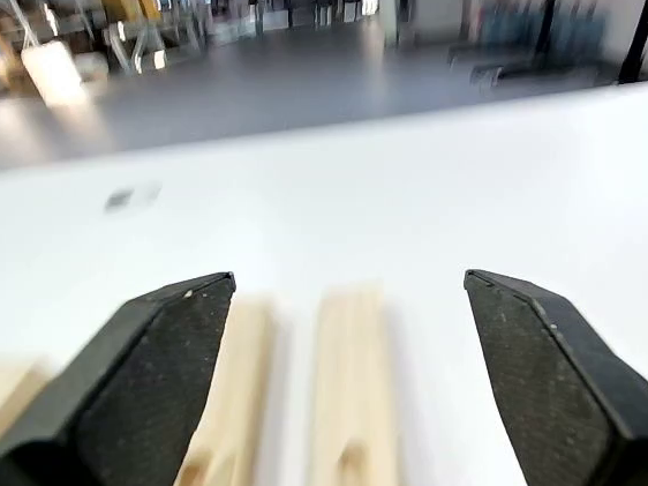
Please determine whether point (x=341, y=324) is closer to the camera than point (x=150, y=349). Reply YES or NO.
NO
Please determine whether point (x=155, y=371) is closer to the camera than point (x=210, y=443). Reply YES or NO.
YES
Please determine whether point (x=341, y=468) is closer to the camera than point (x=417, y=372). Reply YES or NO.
YES
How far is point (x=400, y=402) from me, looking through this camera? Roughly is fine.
approximately 7 inches
